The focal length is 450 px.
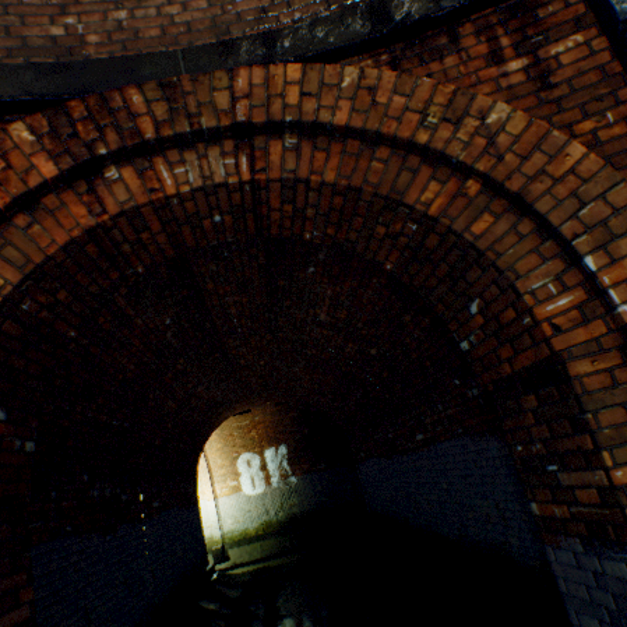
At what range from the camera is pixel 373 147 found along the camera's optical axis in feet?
9.50

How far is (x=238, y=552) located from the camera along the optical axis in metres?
14.9

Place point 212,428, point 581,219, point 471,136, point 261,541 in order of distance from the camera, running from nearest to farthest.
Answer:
1. point 581,219
2. point 471,136
3. point 212,428
4. point 261,541

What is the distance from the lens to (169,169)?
2837 millimetres

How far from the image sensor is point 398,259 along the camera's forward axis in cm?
328

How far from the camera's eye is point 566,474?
8.29ft

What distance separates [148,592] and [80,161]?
639cm

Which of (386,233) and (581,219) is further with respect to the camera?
(386,233)

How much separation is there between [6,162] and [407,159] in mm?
2299

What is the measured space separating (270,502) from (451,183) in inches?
612

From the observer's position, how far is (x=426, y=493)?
7091 mm

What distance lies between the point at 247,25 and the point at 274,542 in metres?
15.6

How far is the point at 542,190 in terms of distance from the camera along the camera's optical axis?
2524 mm

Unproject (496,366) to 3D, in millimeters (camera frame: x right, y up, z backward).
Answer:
(1194, -367, -2965)

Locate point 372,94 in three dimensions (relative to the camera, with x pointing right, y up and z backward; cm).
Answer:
(34, 129, -285)

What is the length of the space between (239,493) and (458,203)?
51.2 ft

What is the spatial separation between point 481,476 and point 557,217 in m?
3.60

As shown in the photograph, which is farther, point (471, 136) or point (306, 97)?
point (306, 97)

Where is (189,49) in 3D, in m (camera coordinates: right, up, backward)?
(-0.81, 1.67, -3.03)

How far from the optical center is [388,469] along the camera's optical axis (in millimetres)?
9126

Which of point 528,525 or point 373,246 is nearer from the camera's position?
point 373,246

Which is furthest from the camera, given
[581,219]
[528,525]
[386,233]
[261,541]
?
[261,541]

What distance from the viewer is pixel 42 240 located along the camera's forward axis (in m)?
2.54
